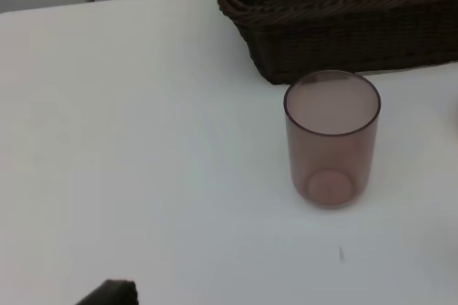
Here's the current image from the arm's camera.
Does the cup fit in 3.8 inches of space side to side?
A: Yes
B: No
A
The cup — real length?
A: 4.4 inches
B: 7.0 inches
A
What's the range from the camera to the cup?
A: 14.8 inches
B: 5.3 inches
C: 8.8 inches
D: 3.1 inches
A
